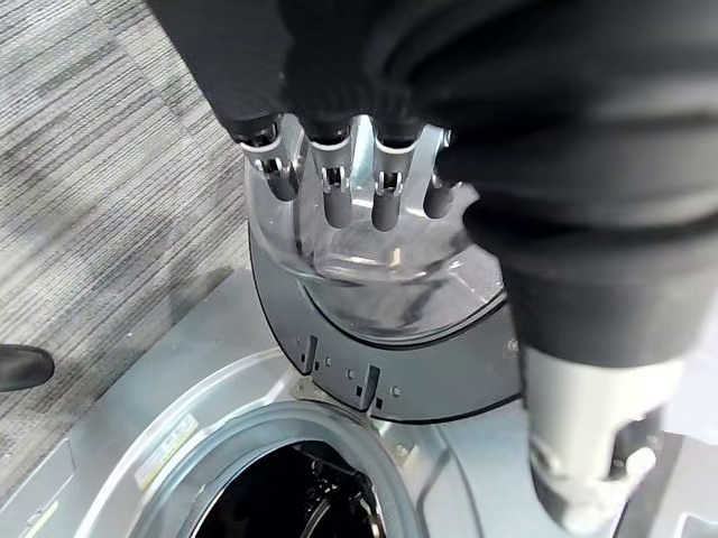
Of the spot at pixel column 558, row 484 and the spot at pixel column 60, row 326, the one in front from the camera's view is the spot at pixel column 558, row 484.
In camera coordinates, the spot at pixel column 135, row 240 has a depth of 20.6 inches.
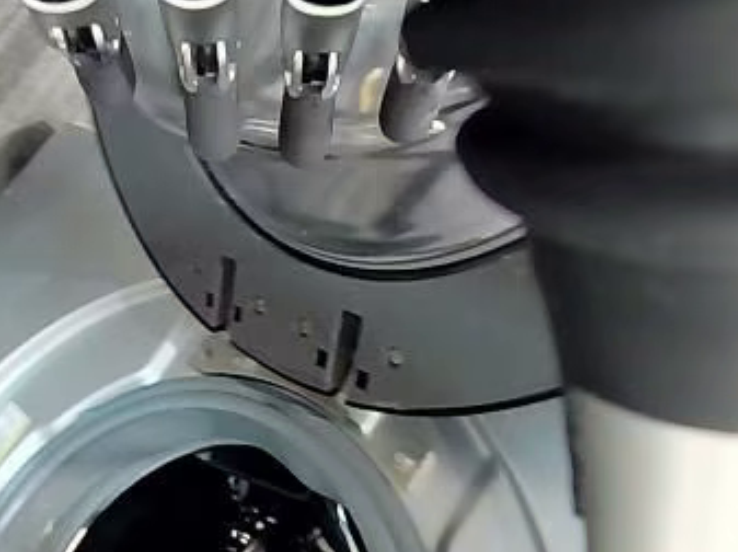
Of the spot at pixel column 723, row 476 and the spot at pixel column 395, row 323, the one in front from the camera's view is the spot at pixel column 723, row 476.
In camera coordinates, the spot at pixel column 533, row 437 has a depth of 12.1 inches.
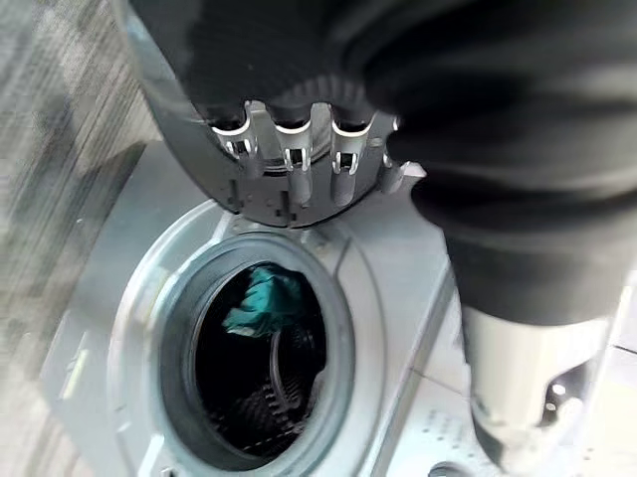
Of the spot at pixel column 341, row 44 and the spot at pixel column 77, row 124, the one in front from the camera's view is the spot at pixel column 341, row 44.
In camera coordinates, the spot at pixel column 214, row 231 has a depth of 17.8 inches.
